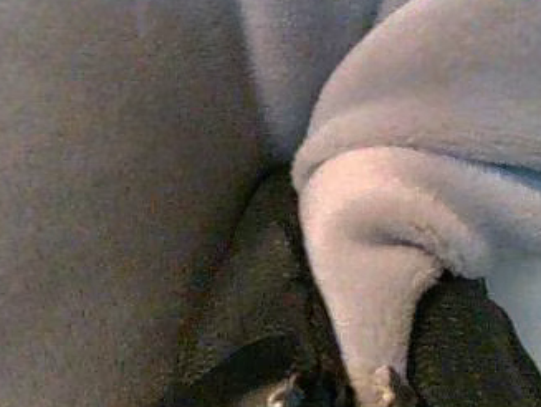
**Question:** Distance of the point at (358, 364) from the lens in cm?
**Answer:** The camera is 6.5 cm from the point at (358, 364).

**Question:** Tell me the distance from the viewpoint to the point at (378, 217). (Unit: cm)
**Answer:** Maybe 6.7 cm.

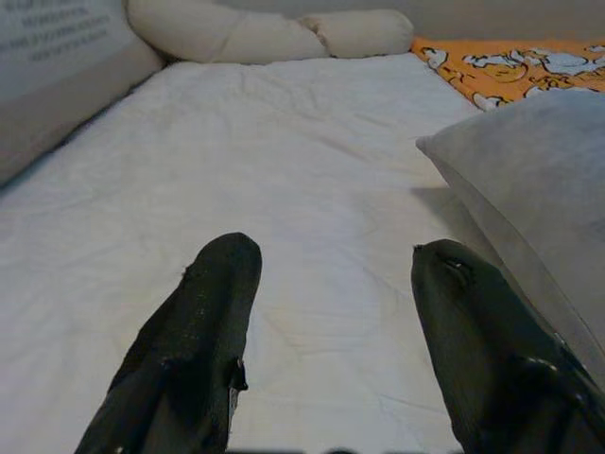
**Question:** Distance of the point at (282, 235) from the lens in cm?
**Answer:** The camera is 41.1 cm from the point at (282, 235).

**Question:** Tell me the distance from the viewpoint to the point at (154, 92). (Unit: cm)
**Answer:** Maybe 81.9 cm.

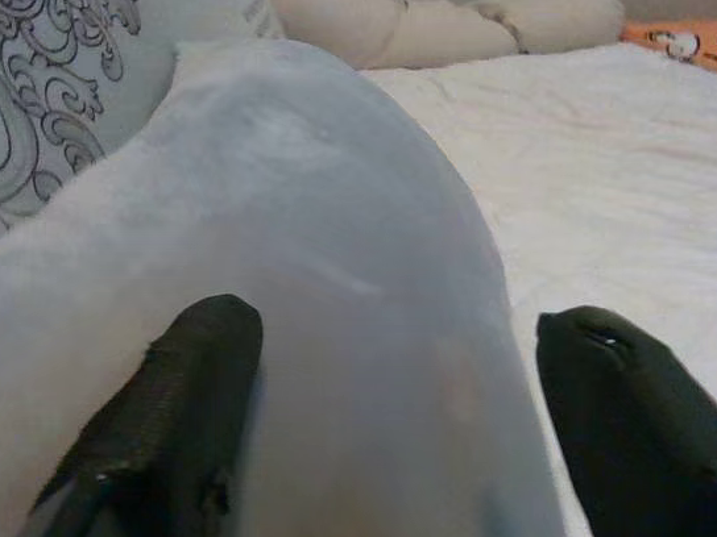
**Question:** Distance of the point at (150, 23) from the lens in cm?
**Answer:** The camera is 31.3 cm from the point at (150, 23).

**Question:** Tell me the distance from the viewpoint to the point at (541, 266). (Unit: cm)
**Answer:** Maybe 43.9 cm.

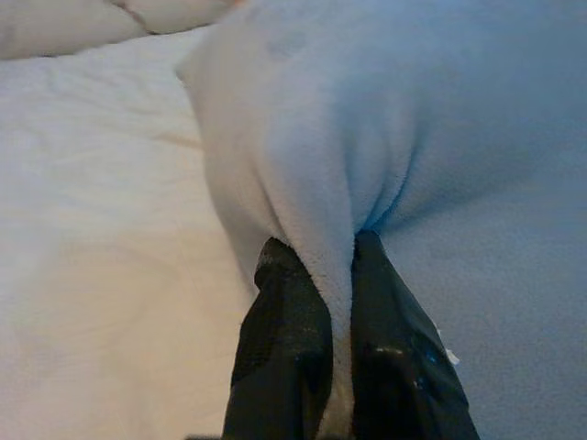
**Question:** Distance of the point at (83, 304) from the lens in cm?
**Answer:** The camera is 30.2 cm from the point at (83, 304).

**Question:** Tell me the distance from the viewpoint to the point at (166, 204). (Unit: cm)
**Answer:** Maybe 39.7 cm.

